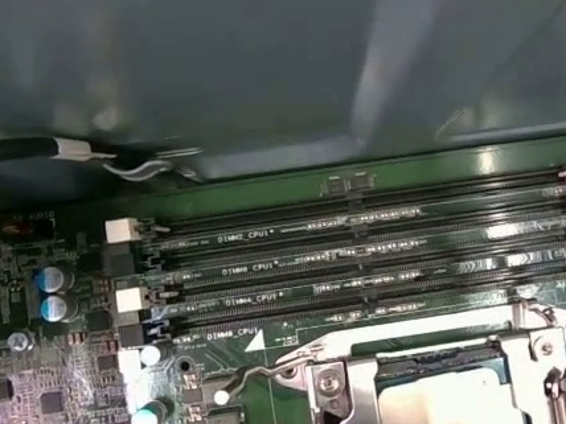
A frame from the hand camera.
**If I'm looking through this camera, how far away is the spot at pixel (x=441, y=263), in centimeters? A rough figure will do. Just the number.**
17

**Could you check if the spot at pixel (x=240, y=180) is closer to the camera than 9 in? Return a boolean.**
true

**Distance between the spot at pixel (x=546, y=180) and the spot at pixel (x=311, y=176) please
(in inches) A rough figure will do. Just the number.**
3

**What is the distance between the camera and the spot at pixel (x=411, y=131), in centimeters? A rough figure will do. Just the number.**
15

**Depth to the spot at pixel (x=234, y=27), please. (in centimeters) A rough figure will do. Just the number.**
9

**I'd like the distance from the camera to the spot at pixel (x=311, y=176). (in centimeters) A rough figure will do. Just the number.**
17

